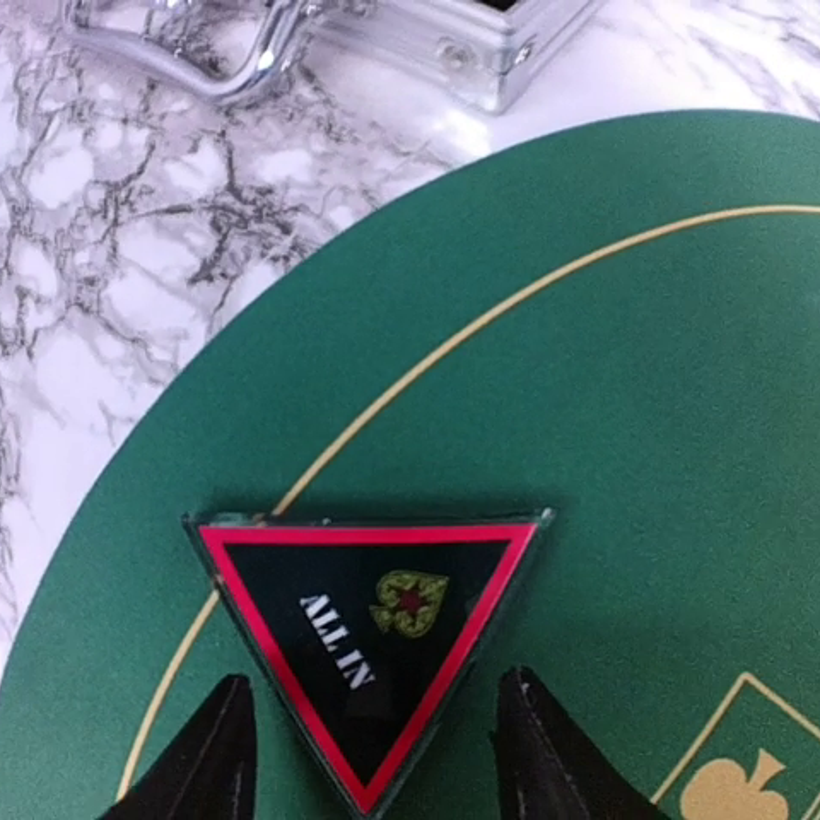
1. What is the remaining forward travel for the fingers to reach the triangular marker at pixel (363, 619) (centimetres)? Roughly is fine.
1 centimetre.
